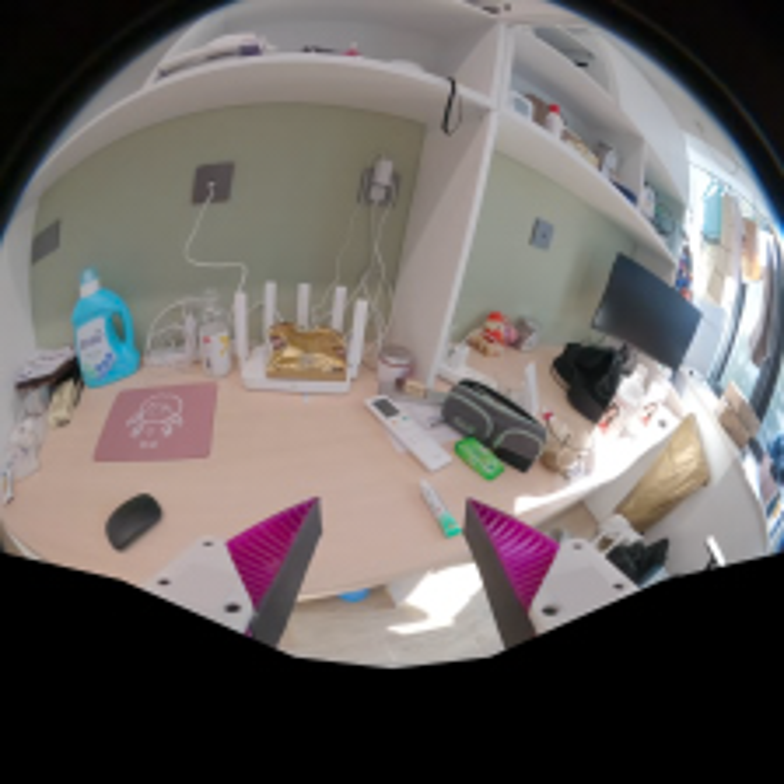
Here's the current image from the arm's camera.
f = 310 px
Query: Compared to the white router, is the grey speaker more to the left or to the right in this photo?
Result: right
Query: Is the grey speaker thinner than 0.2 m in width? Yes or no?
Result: yes
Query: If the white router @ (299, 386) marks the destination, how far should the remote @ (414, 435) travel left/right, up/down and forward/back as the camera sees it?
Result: left: 0.219 m, up: 0.085 m, forward: 0.052 m
